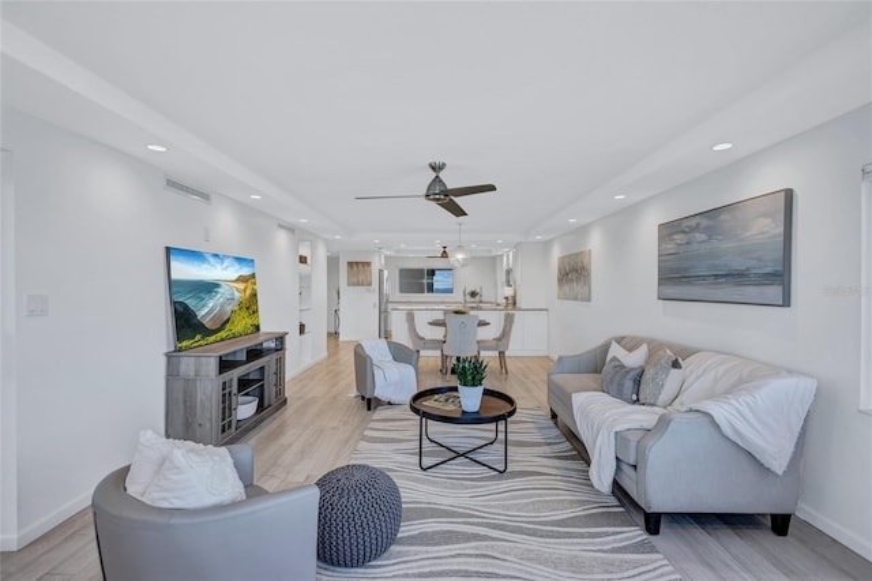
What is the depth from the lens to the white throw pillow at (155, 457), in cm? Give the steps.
Opposite edges: (155, 431), (135, 498)
True span parallel to the image plane ≈ 27.3 cm
Span in the image = √((155 − 135)² + (498 − 431)²) = 70 px
Focal length ≈ 420 px
Depth = focal length × true span ÷ span in the image = 420 × 27.3 ÷ 70 = 163.8 cm
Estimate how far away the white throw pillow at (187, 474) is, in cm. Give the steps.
Opposite edges: (141, 497), (245, 495)
True span parallel to the image plane ≈ 38.0 cm
Span in the image = √((245 − 141)² + (497 − 495)²) = 104 px
Depth = focal length × true span ÷ span in the image = 420 × 38.0 ÷ 104 = 153.5 cm
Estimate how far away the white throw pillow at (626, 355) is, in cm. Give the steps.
Opposite edges: (607, 353), (648, 355)
True span parallel to the image plane ≈ 36.4 cm
Span in the image = √((648 − 607)² + (355 − 353)²) = 41 px
Depth = focal length × true span ÷ span in the image = 420 × 36.4 ÷ 41 = 372.9 cm
